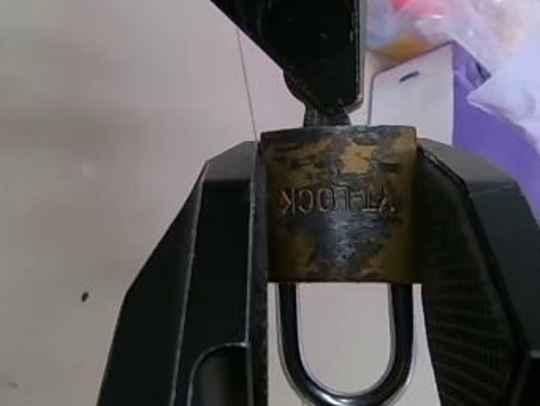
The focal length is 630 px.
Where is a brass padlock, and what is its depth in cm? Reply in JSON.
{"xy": [338, 180], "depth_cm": 9.3}
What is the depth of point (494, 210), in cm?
7.1
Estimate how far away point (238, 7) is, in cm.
10.1
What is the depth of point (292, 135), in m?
0.096
